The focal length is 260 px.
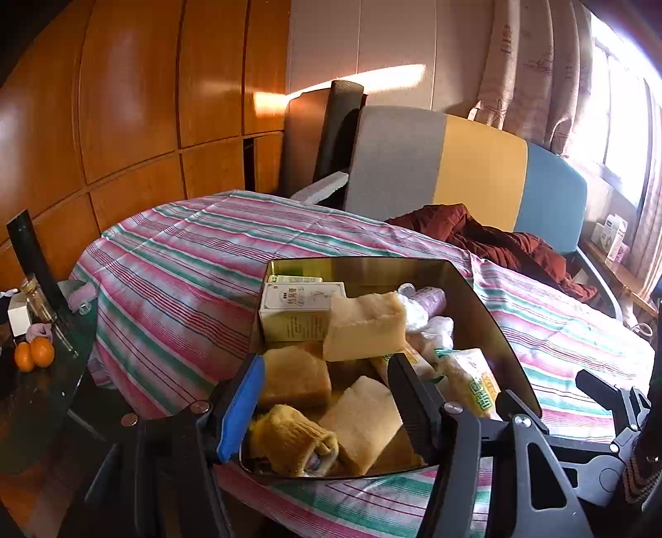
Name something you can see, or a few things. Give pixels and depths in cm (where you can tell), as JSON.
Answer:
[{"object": "pale papered wall", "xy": [372, 46]}, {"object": "padded backrest", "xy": [468, 170], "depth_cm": 82.6}]

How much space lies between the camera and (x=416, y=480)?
166mm

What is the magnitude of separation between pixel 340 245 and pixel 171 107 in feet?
2.589

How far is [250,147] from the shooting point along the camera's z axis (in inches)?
42.05

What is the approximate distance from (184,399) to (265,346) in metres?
0.114

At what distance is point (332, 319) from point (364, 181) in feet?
3.142

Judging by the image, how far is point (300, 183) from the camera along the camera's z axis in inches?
53.22

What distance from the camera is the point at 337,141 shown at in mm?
1052

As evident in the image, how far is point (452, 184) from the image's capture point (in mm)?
877

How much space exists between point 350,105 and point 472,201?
28.31 inches

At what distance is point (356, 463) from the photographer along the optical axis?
15.6 cm

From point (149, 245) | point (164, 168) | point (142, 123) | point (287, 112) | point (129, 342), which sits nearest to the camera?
point (129, 342)

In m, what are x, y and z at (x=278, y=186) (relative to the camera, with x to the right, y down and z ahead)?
(-0.276, -0.598, 1.388)

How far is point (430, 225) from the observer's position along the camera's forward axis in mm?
620

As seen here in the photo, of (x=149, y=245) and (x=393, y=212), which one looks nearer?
(x=149, y=245)

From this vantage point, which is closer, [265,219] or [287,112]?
[265,219]

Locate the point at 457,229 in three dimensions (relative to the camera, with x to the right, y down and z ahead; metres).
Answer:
(0.371, -0.167, 0.634)

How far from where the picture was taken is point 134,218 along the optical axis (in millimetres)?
578
